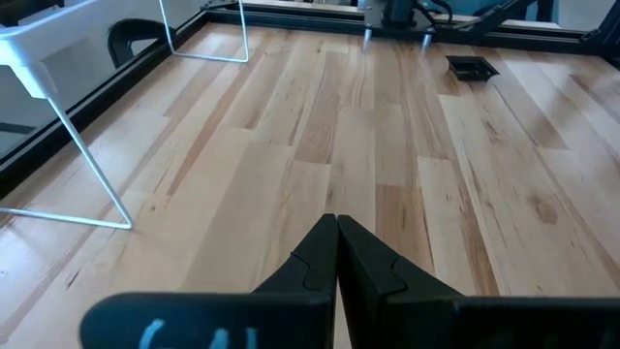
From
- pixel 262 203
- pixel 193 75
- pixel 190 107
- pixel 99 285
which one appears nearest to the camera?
pixel 99 285

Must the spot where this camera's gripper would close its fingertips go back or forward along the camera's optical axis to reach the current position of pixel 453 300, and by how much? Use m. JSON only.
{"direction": "back", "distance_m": 0.071}

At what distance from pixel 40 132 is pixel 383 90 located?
1.319 ft

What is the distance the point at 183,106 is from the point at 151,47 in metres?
0.155

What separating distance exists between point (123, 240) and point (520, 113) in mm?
473

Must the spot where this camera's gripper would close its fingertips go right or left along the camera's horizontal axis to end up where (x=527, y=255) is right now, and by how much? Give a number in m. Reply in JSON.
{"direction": "right", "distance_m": 0.164}

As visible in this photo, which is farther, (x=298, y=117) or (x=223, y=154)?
(x=298, y=117)

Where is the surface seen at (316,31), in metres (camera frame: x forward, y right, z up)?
(0.594, 0.008, 0.278)

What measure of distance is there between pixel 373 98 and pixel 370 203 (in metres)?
0.191

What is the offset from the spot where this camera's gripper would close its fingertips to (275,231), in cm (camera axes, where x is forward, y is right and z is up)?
(15.0, -4.0, -2.5)

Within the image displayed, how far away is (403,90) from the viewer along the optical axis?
0.442m

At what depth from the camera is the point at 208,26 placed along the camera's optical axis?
1.947ft

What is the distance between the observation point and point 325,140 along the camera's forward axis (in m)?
0.353

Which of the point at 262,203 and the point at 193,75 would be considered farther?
the point at 193,75

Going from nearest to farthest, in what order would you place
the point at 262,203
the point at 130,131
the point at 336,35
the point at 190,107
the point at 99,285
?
the point at 99,285
the point at 262,203
the point at 130,131
the point at 190,107
the point at 336,35

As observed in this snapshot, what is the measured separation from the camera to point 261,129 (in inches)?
14.30

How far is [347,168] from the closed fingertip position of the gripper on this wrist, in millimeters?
214

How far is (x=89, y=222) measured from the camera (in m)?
0.255

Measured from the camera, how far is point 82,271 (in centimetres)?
22.5

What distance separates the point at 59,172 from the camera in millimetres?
298

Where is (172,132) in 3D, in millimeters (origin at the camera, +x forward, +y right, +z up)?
(351, -156, 51)

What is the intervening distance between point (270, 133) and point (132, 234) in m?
0.174

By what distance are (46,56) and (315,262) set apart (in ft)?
0.592

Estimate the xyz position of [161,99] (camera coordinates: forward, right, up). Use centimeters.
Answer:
(40.0, -19.4, 10.1)

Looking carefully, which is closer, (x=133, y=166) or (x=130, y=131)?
(x=133, y=166)

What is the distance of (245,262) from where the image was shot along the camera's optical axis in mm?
238

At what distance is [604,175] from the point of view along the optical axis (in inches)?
12.81
